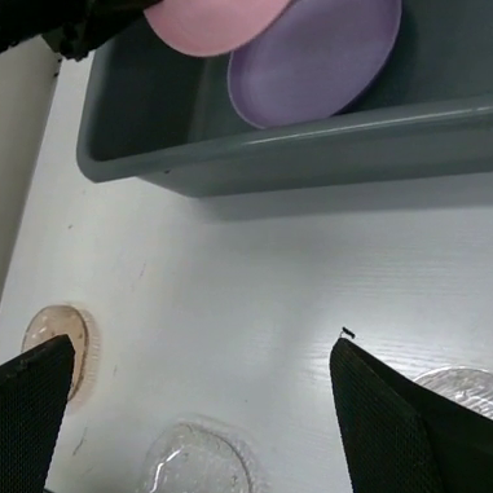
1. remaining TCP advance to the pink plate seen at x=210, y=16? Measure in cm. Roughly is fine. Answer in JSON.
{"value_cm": 37}
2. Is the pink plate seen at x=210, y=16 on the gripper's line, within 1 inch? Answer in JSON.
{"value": false}
